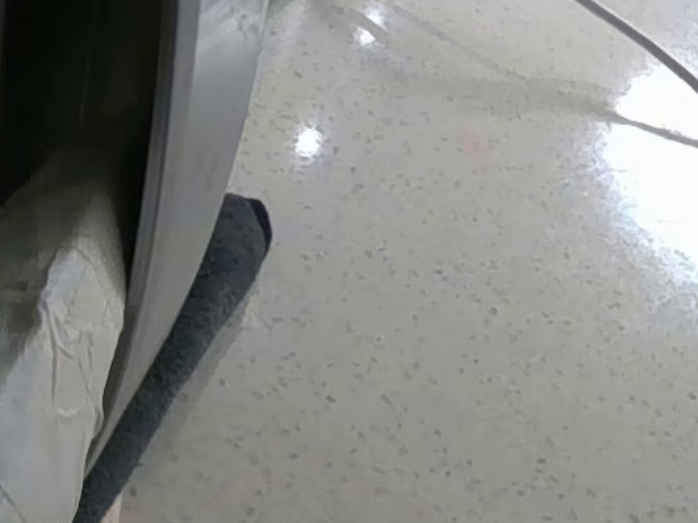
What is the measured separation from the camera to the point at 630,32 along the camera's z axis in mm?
524

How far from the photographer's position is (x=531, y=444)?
1.069 feet

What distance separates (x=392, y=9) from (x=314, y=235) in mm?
203

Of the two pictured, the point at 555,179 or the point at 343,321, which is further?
the point at 555,179

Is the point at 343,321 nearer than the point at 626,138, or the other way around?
the point at 343,321

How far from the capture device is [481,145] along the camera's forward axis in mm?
447

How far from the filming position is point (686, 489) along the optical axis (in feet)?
1.094

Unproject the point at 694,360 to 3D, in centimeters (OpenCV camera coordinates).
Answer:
(15.8, 4.5, 38.6)

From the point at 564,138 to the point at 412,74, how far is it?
0.094 meters

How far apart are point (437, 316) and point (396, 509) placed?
9.4cm

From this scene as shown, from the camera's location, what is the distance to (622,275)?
0.409 m

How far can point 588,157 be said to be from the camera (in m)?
0.464

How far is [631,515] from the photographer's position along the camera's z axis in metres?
0.317

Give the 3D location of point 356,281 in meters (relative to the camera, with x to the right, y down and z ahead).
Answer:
(0.003, 0.008, 0.359)

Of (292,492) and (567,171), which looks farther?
(567,171)

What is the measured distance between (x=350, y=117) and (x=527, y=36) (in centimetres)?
16.4

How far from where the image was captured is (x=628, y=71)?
0.535 m

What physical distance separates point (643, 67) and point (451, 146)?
0.619 ft

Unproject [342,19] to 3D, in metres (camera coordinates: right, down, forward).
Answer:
(-0.004, -0.143, 0.487)

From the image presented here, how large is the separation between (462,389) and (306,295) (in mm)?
72

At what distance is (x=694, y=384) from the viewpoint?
1.232 feet
